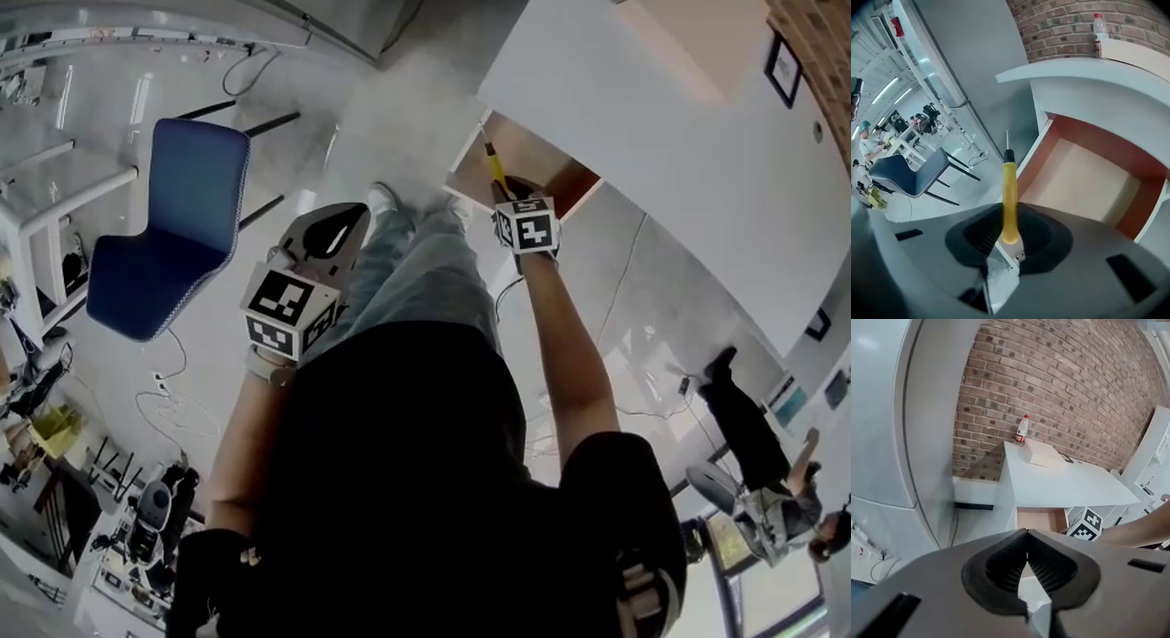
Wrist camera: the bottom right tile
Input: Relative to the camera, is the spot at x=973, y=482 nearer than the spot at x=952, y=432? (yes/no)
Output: no
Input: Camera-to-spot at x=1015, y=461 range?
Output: In this image, the depth of the spot at x=1015, y=461 is roughly 60.1 cm.
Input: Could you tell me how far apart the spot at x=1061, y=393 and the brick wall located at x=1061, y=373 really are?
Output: The spot at x=1061, y=393 and the brick wall located at x=1061, y=373 sit about 15.1 cm from each other.
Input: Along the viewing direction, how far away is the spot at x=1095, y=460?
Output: From where the picture was taken, the spot at x=1095, y=460 is about 109.7 cm away.
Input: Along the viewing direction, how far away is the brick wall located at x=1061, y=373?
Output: The photo places the brick wall located at x=1061, y=373 at a depth of 57.0 cm.
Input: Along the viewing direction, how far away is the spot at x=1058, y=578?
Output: The z-distance from the camera to the spot at x=1058, y=578 is 5.9 cm.
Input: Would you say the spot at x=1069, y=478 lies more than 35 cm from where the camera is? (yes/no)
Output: yes
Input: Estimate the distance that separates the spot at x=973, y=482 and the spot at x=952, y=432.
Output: The Euclidean distance from the spot at x=973, y=482 to the spot at x=952, y=432 measures 46.6 cm.
